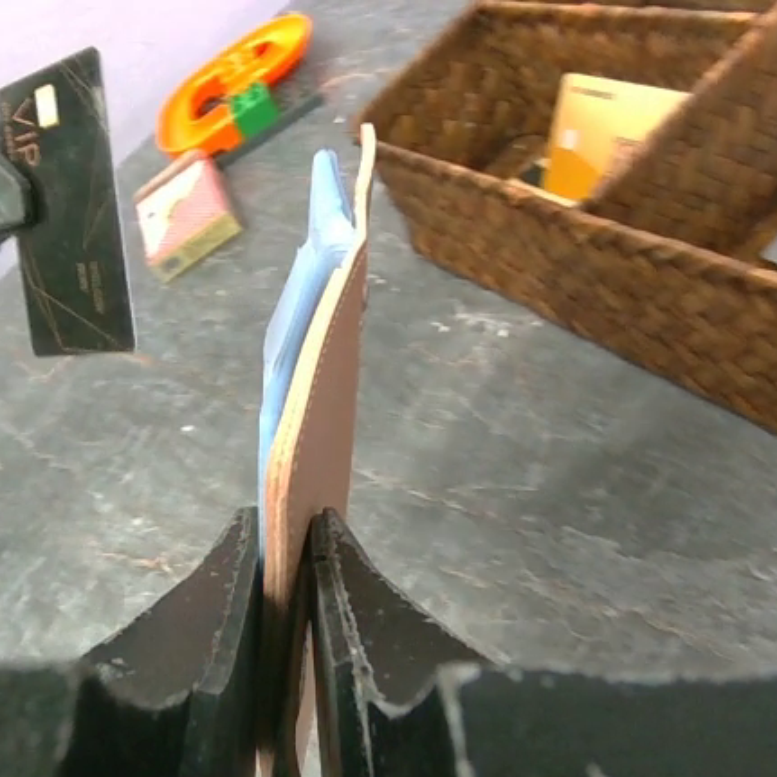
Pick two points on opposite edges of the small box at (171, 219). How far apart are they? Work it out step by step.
Physical span: about 6.7 cm
Endpoints: (142, 239), (223, 187)
Apparent span = sqrt((223 - 142)^2 + (239 - 187)^2) = 96 px
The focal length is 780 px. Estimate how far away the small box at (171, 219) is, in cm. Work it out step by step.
Distance from the camera = focal length * physical span / apparent span = 780 * 6.7 / 96 = 54.4 cm
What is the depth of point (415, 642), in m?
0.08
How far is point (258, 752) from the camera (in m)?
0.11
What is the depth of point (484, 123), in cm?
40.3
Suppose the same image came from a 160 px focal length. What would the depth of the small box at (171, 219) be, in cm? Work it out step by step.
Distance from the camera = focal length * physical span / apparent span = 160 * 6.7 / 96 = 11.2 cm
